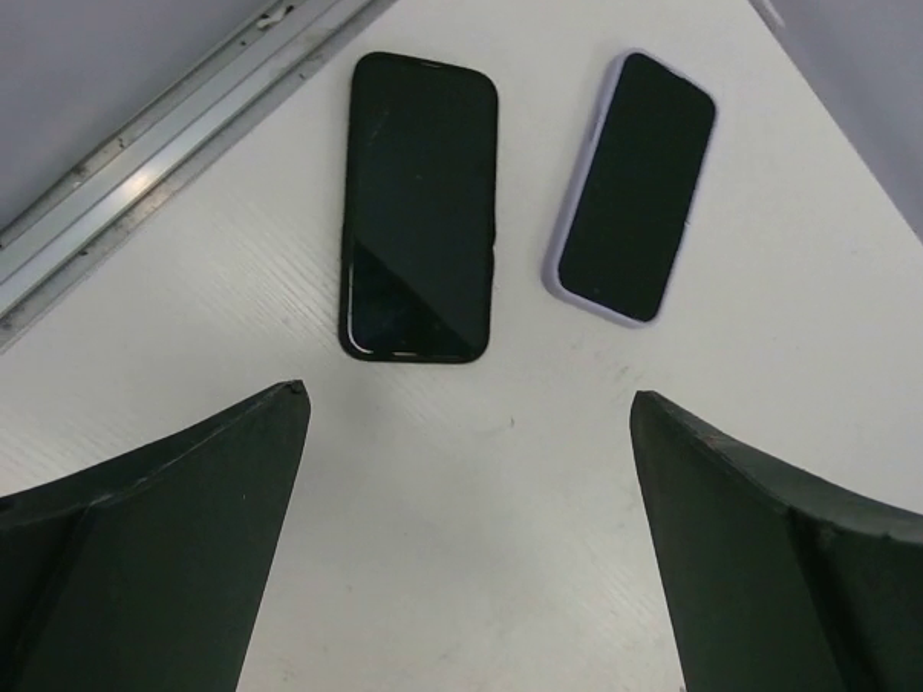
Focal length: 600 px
Input: How far sideways must you move the gripper to be aligned with the black phone at (x=420, y=225)?
(A) right 0.030 metres
(B) left 0.030 metres
Output: B
Input: What forward advance puts the fingertips level with the black phone at (x=420, y=225)?
(A) 0.273 metres
(B) 0.145 metres
(C) 0.077 metres
Output: B
